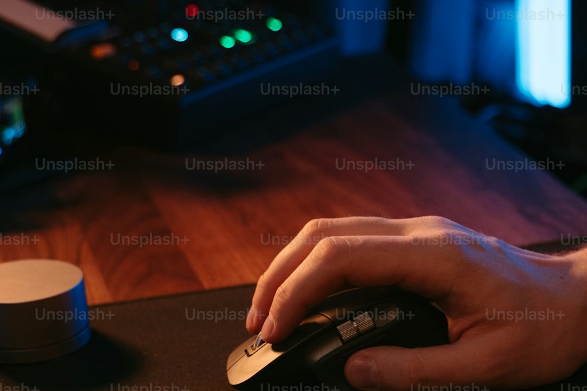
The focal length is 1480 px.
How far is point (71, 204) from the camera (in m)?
0.998
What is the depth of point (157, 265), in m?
0.918
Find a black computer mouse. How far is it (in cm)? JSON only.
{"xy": [335, 346], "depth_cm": 73.5}
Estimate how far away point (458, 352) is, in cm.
74.4
